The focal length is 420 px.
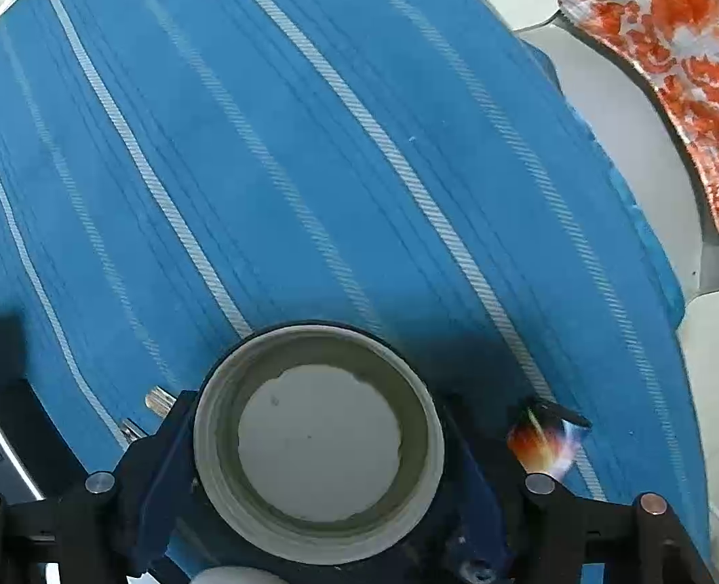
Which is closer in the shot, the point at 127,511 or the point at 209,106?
the point at 127,511

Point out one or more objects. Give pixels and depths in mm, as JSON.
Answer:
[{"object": "white round lid", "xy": [318, 444], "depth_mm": 99}, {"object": "blue striped table", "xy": [296, 102], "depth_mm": 124}]

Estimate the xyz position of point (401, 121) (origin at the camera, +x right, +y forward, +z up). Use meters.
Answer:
(0.014, 0.123, 0.053)

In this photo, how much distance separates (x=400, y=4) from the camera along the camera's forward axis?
12.1 centimetres

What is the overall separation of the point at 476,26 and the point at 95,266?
16.1 cm

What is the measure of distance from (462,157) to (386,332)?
0.06m

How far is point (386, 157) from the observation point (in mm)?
124

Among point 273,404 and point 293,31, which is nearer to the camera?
point 273,404

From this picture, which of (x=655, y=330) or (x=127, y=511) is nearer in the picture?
(x=127, y=511)

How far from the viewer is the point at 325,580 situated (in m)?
0.13

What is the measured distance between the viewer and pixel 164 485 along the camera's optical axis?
7.3cm

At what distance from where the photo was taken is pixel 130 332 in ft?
0.43

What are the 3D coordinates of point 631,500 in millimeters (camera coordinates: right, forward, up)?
(110, 124, -81)

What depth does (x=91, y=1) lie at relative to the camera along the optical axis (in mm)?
124

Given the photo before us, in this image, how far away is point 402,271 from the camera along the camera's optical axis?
0.12 m

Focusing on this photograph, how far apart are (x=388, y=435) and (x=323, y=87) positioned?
10.6 cm

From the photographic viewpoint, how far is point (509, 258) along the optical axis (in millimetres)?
124

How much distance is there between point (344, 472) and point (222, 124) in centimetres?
11.3
